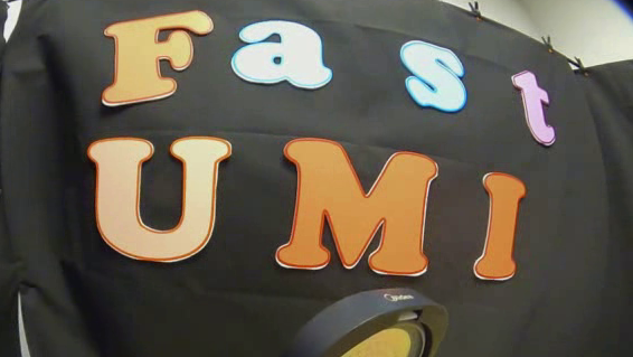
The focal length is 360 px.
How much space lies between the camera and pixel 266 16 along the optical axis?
0.87m

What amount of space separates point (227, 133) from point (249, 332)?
520 millimetres

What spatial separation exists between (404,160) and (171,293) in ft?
2.15

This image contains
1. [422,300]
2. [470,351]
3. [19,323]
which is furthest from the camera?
[470,351]

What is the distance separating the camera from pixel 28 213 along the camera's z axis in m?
0.69

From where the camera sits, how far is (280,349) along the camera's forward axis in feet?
2.44

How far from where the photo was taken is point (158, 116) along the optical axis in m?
0.76

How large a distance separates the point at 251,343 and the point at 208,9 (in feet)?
3.19

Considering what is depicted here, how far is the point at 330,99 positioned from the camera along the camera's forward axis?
2.795 ft

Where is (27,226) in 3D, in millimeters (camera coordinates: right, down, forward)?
(-721, 101, 684)

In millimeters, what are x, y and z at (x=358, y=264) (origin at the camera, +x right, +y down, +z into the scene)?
(101, 213, 793)

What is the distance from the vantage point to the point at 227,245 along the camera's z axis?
75.1 cm

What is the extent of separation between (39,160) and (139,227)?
0.37 m

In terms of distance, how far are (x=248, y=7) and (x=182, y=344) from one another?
1.01 meters

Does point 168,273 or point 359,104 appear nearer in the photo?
point 168,273

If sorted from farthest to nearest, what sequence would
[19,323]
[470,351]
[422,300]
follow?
[470,351], [19,323], [422,300]

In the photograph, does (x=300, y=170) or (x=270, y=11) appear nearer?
(x=300, y=170)

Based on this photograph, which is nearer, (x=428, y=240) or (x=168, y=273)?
(x=168, y=273)

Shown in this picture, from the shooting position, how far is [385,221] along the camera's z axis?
815 millimetres

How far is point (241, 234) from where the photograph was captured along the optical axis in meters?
0.76

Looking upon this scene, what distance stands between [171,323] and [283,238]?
35.6 centimetres

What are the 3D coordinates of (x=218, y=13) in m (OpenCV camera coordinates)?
(-0.205, -0.511, 0.850)

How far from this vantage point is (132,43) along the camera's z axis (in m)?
0.79
